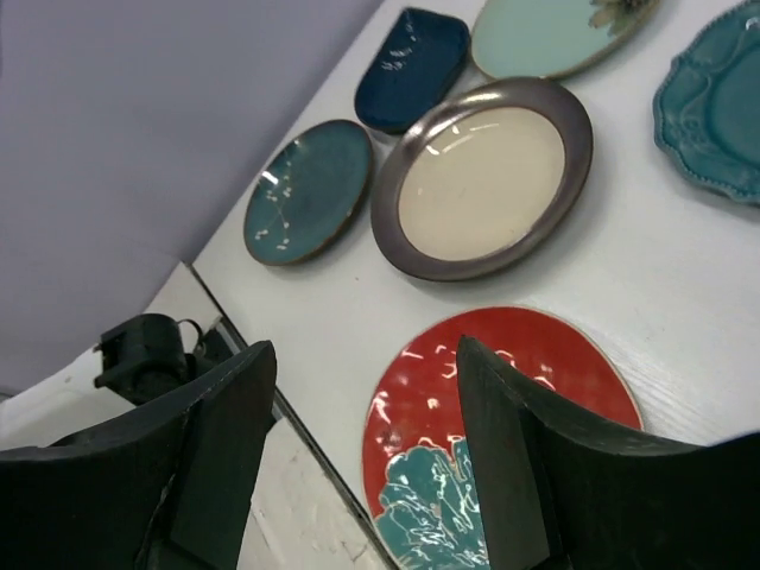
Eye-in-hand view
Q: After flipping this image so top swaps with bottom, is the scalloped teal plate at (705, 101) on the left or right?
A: Right
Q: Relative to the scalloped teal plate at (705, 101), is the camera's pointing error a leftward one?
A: Yes
